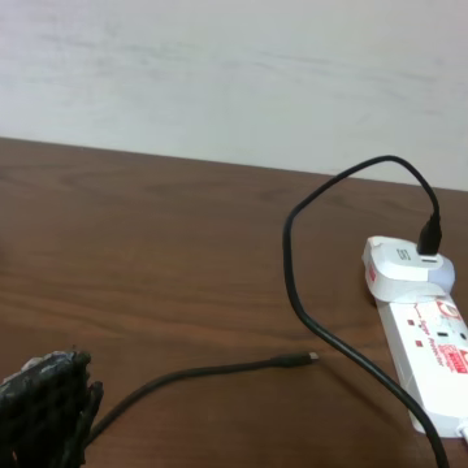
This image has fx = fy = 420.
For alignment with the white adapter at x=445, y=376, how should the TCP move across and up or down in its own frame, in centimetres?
Move the gripper 10.7 centimetres right and 13.8 centimetres down.
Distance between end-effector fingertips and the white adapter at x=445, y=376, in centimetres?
Something like 23.0 centimetres.
